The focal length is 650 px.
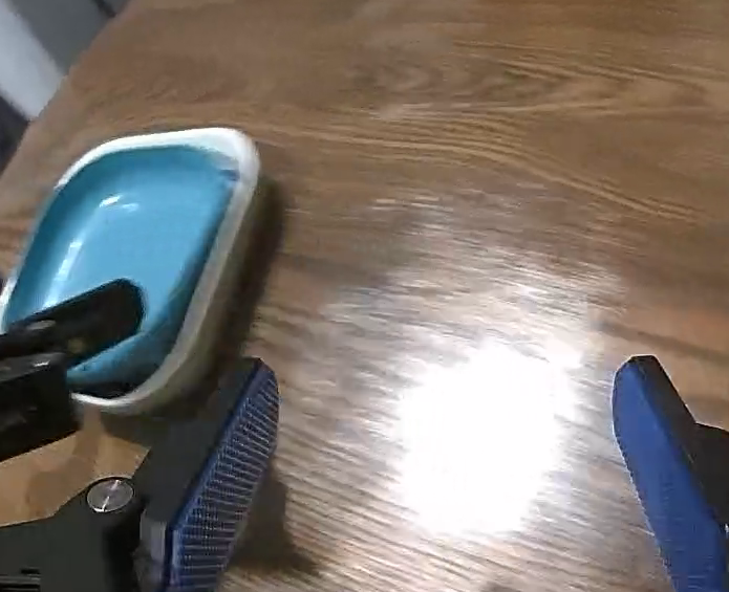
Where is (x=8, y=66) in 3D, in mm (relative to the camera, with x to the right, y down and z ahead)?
(-1086, -631, 1636)

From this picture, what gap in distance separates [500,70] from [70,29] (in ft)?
5.348

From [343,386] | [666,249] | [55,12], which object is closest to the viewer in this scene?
[666,249]

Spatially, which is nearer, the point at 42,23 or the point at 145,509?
the point at 145,509

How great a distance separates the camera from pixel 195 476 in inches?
3.45

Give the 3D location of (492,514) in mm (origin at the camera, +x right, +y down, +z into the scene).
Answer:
(40, 74, 204)

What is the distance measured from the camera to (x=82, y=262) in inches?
12.79

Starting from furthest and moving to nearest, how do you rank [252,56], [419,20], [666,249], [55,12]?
[55,12] > [252,56] > [419,20] > [666,249]

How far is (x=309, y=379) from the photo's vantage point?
25.6 cm

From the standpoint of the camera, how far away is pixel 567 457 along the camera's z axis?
8.02 inches

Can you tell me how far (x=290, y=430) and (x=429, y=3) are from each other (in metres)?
0.249

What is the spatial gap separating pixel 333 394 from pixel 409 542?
0.066 metres

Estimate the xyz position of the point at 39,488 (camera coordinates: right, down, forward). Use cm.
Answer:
(-16.0, 9.8, 28.0)

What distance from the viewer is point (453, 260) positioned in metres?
0.257

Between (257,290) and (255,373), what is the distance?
0.177m

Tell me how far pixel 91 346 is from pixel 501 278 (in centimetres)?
15.1

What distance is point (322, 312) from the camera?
0.268m

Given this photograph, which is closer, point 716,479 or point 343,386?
point 716,479

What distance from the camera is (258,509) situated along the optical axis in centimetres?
23.7

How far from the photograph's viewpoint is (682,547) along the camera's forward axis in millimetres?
79

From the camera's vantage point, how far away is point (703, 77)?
0.822ft

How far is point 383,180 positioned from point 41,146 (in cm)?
29.8

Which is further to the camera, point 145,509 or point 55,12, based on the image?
point 55,12
